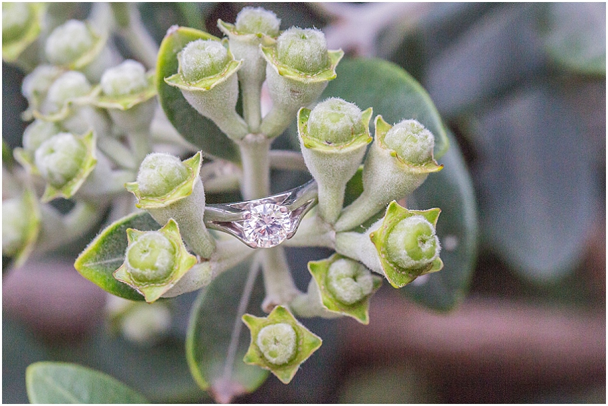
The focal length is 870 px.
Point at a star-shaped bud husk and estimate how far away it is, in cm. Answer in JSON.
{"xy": [382, 245], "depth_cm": 10.8}
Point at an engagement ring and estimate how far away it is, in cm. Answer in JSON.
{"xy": [263, 216], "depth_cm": 11.4}
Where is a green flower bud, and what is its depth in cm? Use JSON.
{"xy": [333, 149], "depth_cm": 10.8}
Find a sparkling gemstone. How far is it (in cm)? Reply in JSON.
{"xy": [267, 224], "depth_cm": 11.3}
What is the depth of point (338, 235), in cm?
11.9
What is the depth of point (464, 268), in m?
0.160
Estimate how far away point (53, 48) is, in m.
0.148
